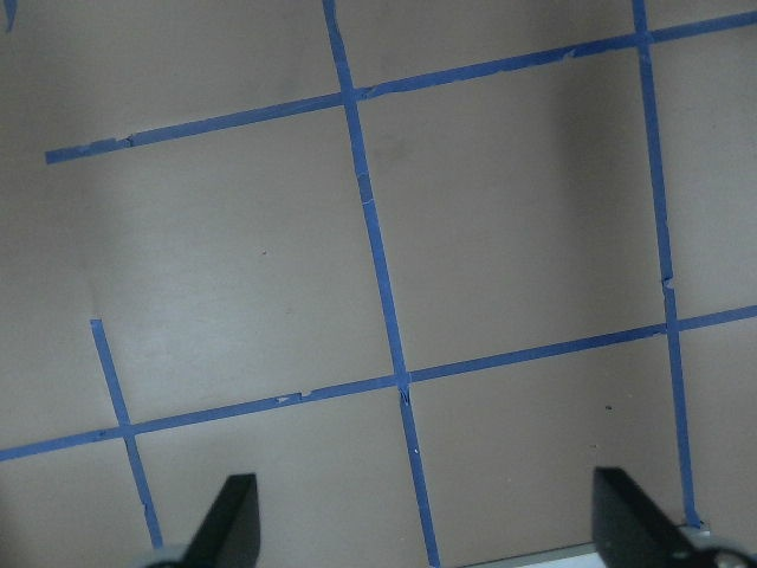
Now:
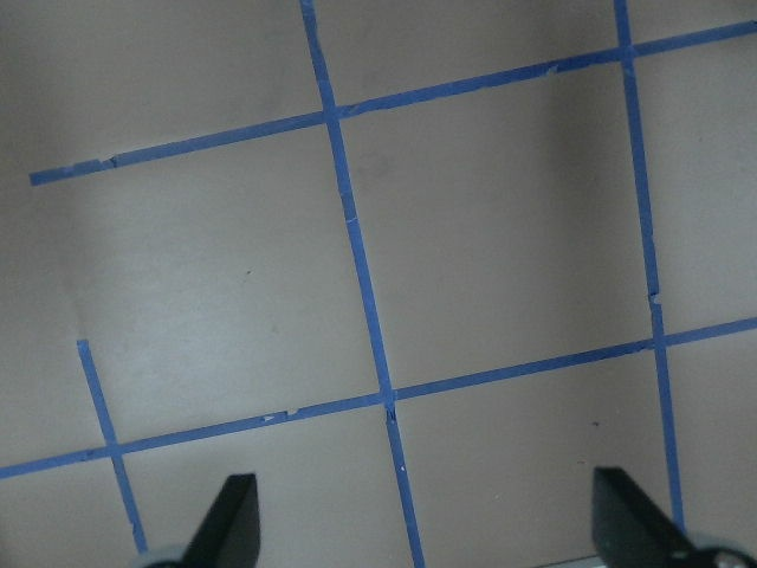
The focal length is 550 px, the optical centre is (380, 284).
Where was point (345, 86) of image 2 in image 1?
[363, 68]
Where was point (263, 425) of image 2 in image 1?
[277, 406]
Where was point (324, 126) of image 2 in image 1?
[342, 107]
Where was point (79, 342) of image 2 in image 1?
[93, 322]
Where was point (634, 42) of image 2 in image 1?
[650, 28]
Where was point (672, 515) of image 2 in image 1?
[681, 500]
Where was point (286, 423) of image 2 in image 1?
[300, 404]
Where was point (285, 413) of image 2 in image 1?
[299, 394]
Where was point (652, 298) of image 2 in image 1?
[665, 283]
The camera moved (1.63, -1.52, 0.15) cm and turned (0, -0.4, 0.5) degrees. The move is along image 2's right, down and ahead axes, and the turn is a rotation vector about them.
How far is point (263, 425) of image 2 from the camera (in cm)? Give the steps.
In image 1: (277, 406)
Lens distortion: small
With the camera's turn undone = (277, 406) rotated by (0, 0.4, -0.5) degrees = (282, 407)
Shift in x = 282 - 263 = 19 px
Pixels from centre = 282 - 380 = -98 px
Depth = (focal length * move right - pixels from centre * move ahead) / shift = (550 * 1.63 - (-98) * 0.15) / 19 = (896.5 - (-14.7)) / 19 = 911.2 / 19 = 48.0 cm
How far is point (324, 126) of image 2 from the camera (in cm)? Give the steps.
In image 1: (342, 107)
Lens distortion: small
With the camera's turn undone = (342, 107) rotated by (0, 0.4, -0.5) degrees = (344, 107)
Shift in x = 344 - 324 = 20 px
Pixels from centre = 344 - 380 = -36 px
Depth = (focal length * move right - pixels from centre * move ahead) / shift = (550 * 1.63 - (-36) * 0.15) / 20 = (896.5 - (-5.4)) / 20 = 901.9 / 20 = 45.1 cm
